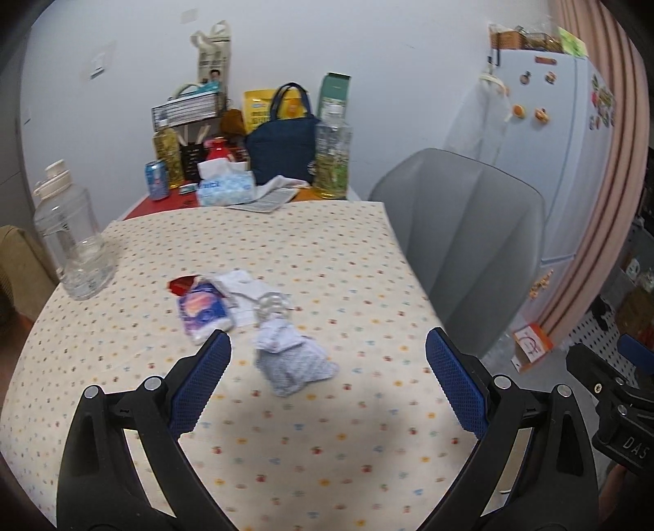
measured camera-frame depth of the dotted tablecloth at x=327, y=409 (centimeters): 20.8
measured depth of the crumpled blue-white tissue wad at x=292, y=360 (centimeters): 21.5
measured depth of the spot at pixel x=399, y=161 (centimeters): 102.4
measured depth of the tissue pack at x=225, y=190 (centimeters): 52.5
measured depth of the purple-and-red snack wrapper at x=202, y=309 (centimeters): 26.9
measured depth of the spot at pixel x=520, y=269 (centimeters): 39.6
